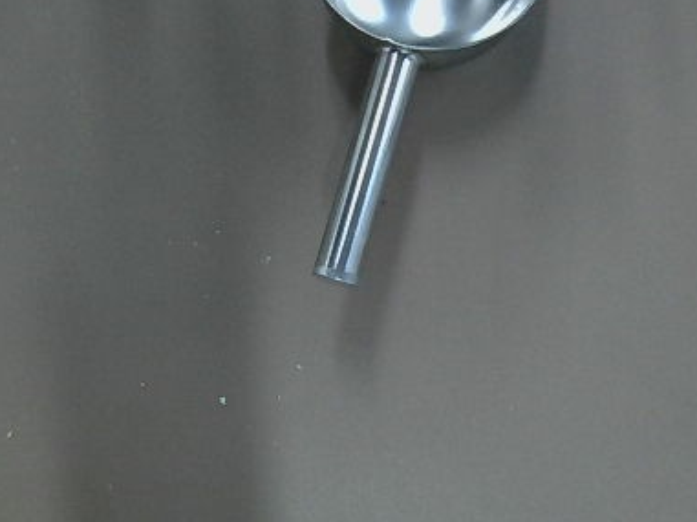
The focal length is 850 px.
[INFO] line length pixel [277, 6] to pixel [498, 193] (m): 0.13
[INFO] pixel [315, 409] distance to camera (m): 0.38
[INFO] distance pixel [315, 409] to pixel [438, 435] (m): 0.06
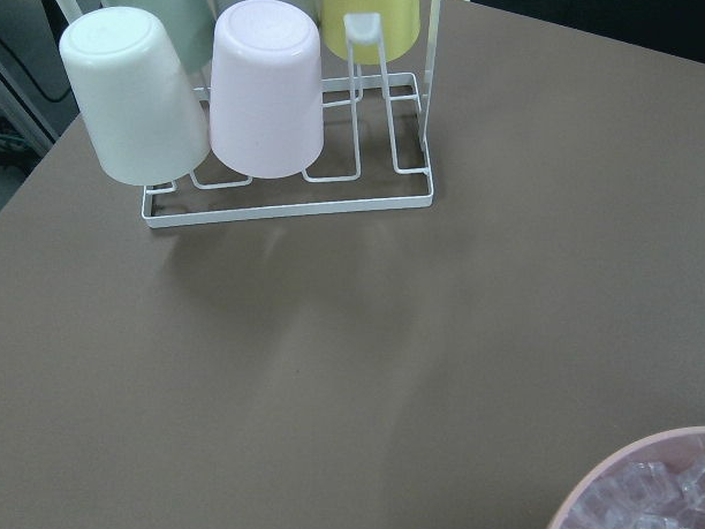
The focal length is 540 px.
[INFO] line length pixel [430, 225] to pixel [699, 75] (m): 0.29
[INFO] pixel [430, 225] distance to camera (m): 0.42
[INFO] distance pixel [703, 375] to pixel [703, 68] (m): 0.29
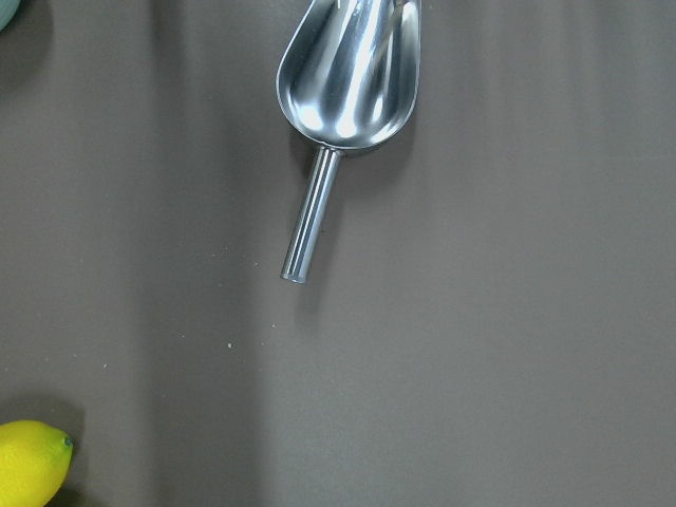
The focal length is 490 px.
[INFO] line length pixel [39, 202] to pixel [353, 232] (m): 0.25
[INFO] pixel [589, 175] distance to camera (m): 0.39
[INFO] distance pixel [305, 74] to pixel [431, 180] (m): 0.12
